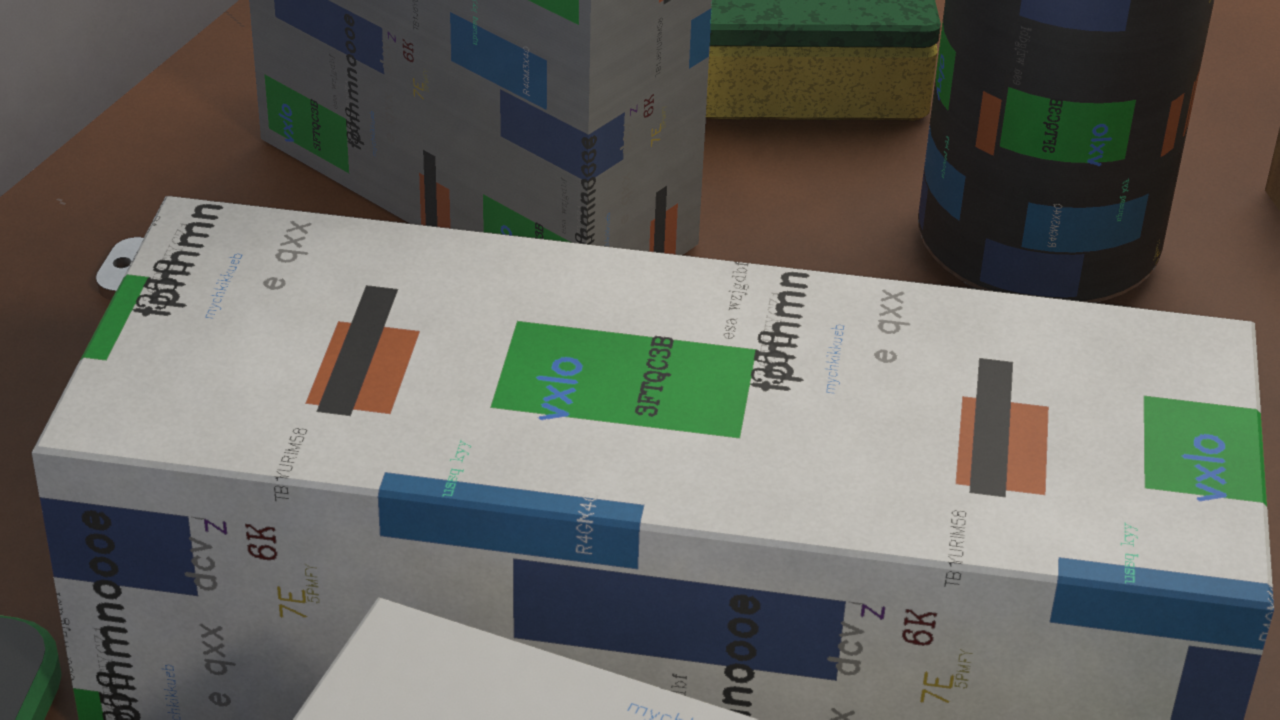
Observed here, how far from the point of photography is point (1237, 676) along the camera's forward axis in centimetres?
36.8

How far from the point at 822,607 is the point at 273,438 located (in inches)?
3.51

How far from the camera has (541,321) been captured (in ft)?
1.325

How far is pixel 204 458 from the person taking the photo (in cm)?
37.6

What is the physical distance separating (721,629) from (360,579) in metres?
0.057

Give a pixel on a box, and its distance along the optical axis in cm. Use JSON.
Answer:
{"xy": [649, 478], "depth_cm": 37.5}

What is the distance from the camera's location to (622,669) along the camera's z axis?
387 millimetres

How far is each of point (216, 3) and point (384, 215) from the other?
72.6cm

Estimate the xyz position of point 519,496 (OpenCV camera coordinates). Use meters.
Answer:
(-0.018, 0.021, 0.371)

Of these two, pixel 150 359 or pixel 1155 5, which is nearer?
pixel 150 359

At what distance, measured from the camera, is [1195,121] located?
1.877 feet

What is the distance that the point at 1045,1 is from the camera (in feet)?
1.528

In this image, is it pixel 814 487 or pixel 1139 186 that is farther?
pixel 1139 186

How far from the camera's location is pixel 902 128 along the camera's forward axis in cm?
56.6

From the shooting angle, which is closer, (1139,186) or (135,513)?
(135,513)

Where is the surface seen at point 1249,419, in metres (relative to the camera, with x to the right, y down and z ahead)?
(0.098, 0.010, 0.390)

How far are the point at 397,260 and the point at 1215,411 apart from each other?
13.9 centimetres

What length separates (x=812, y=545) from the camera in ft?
1.197
